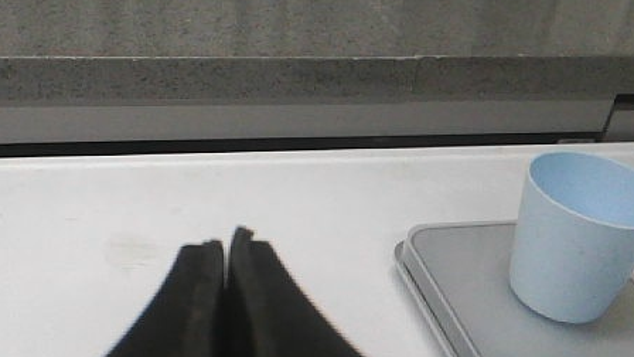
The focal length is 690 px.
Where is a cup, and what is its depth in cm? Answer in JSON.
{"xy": [583, 242], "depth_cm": 37.0}
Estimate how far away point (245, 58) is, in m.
0.58
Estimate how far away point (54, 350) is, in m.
0.42
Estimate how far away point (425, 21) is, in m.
0.67
